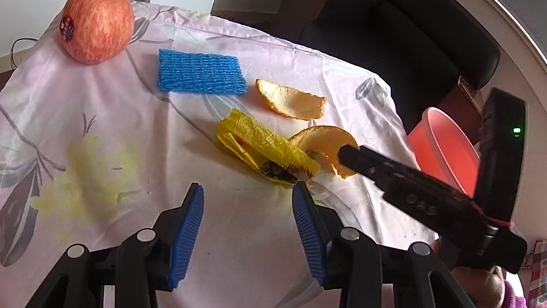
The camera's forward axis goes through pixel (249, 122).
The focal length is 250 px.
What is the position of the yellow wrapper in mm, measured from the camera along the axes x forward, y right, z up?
[201, 11, -19]
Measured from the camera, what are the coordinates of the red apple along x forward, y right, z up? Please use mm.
[174, -136, 93]
